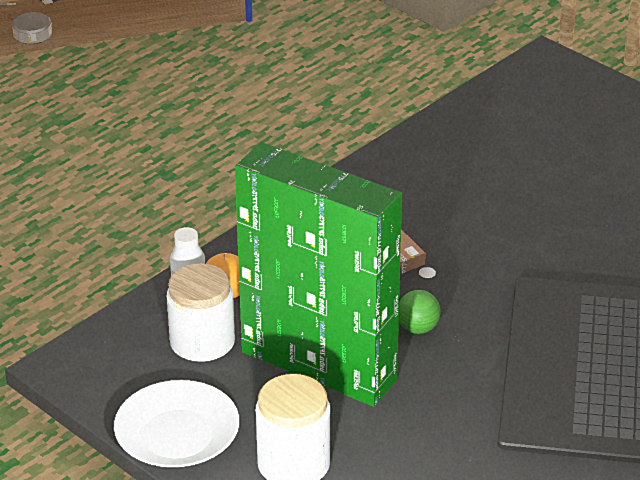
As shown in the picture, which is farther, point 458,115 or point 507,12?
point 507,12

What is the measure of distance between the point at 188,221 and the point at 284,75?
0.540 meters

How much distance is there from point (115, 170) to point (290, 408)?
5.653ft

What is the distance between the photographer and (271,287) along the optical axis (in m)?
2.405

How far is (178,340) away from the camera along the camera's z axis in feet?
8.126

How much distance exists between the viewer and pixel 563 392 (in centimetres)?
242.6

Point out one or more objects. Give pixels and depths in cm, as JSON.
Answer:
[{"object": "plate", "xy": [176, 423], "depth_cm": 239.7}, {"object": "box", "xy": [319, 271], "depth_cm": 234.2}]

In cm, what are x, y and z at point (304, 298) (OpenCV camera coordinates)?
(-1.9, 7.2, 238.3)

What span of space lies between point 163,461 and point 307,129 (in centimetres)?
176.1

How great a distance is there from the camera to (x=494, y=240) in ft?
8.810

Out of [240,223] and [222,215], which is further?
[222,215]

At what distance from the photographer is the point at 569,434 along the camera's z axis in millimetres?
2368

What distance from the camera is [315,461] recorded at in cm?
229.4

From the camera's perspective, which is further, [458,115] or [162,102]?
[162,102]

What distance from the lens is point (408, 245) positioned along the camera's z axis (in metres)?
2.643

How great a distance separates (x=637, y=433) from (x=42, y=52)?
222.4 centimetres

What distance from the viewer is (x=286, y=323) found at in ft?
7.963

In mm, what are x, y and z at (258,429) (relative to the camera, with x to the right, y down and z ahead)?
(-72, 223, 2287)
